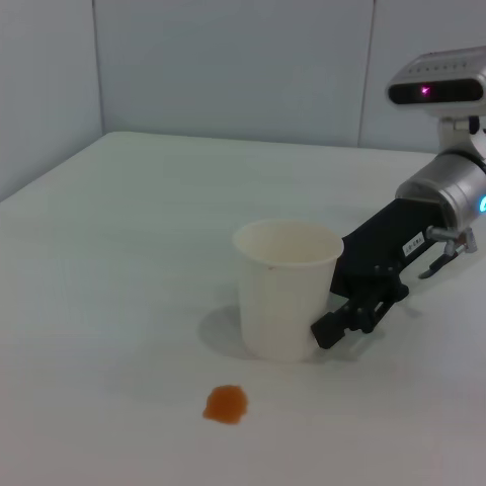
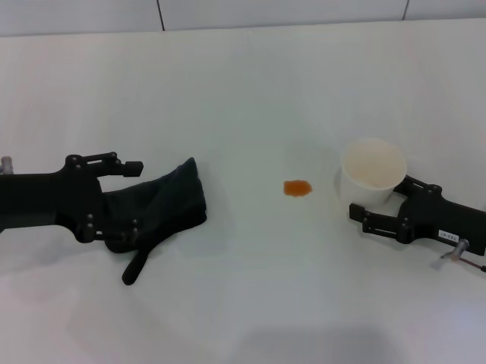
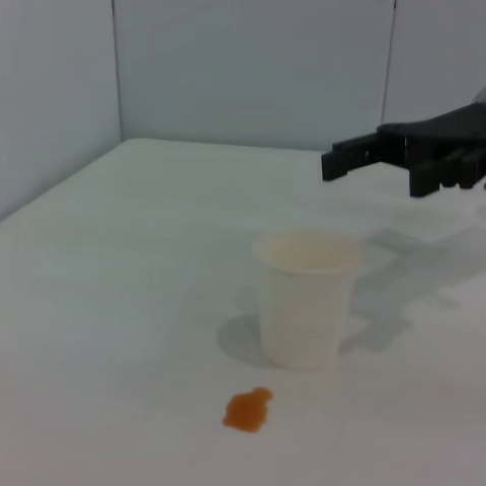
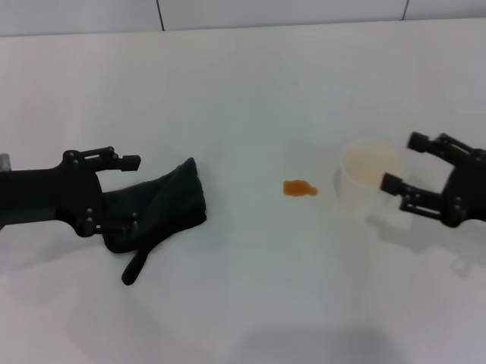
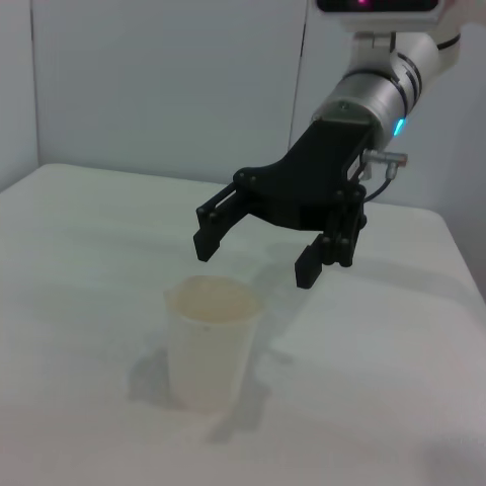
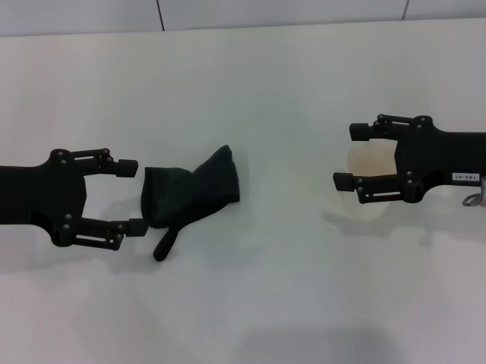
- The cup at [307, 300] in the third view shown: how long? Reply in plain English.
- The longest side of the cup at [307, 300] in the third view shown is approximately 10.0 centimetres.
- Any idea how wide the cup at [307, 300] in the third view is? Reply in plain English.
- The span of the cup at [307, 300] in the third view from edge to edge is 5.9 centimetres.
